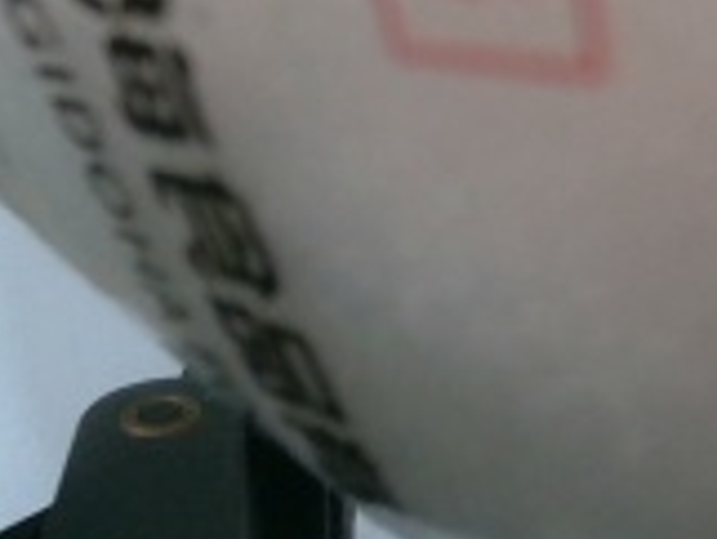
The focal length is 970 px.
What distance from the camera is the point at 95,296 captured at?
0.16 meters

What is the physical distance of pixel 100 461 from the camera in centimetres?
8.1

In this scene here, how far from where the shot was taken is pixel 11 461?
0.15 metres

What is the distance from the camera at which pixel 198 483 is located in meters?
0.08

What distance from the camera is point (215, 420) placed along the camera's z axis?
88mm

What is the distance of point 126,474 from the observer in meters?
0.08
